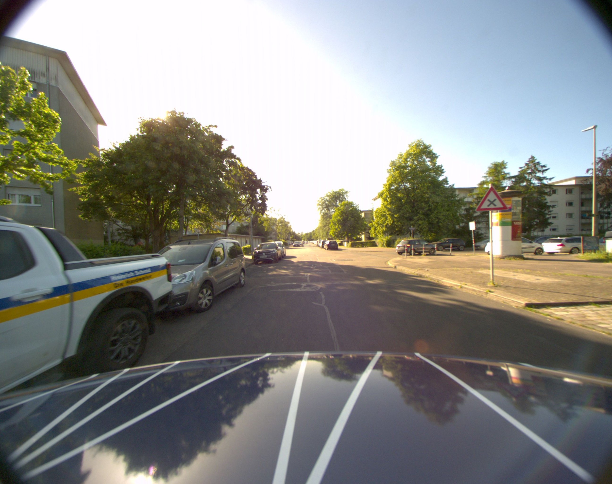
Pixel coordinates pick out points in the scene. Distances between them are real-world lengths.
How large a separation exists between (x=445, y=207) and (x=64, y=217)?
41543mm

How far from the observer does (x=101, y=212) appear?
48.3 feet

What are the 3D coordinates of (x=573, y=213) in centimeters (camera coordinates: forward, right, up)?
(4680, 5807, 672)

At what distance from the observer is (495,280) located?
750cm

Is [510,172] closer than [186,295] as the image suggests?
No

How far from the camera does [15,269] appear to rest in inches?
72.5

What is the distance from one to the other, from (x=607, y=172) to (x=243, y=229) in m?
74.8

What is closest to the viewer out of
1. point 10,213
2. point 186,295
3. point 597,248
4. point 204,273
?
point 186,295

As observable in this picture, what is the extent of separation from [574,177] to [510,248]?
2551 inches

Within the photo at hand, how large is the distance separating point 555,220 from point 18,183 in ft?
246

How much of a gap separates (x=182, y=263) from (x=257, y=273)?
224 inches

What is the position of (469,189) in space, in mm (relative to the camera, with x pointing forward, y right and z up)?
(47975, 36174, 12259)

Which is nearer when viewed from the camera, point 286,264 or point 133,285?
point 133,285

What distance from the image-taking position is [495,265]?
11213 mm

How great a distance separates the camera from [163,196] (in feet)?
48.1

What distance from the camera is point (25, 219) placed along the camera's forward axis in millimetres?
15807

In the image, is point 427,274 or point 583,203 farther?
point 583,203

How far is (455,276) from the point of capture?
851 centimetres

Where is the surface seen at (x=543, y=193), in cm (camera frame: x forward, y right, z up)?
(4022, 4422, 945)

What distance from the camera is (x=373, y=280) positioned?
28.5ft

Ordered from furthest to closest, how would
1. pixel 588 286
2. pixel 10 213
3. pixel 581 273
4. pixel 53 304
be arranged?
pixel 10 213, pixel 581 273, pixel 588 286, pixel 53 304

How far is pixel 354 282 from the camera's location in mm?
8402

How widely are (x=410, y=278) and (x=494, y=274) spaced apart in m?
3.09
